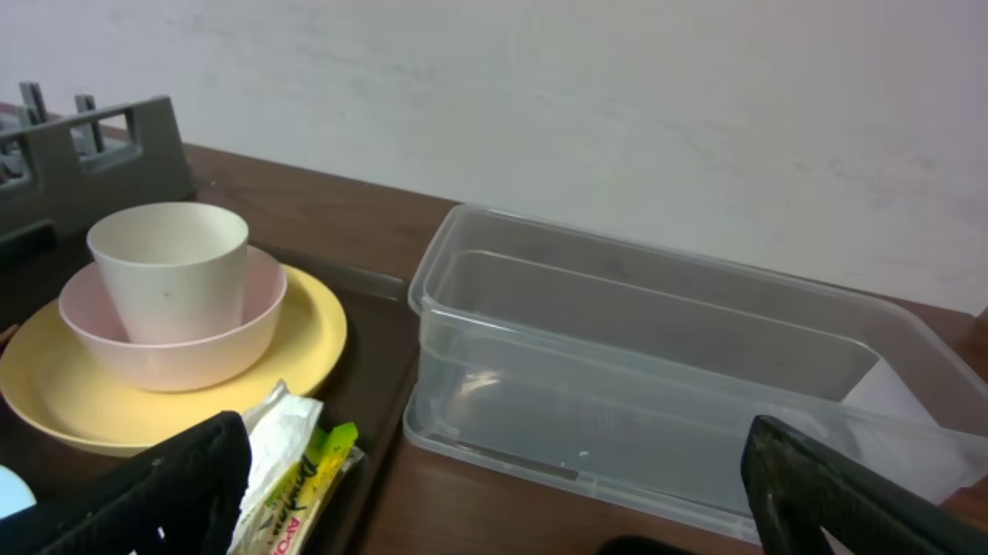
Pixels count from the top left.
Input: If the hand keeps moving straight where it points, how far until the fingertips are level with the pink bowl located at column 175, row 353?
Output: 14.9 centimetres
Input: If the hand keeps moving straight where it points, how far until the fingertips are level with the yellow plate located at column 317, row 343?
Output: 22.0 centimetres
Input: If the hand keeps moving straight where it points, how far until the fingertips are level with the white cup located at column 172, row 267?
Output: 15.4 centimetres
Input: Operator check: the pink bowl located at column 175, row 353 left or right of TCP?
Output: Left
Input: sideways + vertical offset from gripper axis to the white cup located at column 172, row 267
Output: Left 15.9 centimetres, down 2.8 centimetres
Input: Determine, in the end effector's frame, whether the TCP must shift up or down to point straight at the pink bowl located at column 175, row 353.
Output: Down
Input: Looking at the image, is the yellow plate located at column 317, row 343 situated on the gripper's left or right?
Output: Left
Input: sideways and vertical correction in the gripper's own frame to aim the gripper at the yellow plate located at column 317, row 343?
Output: Left 11.9 centimetres, down 11.3 centimetres
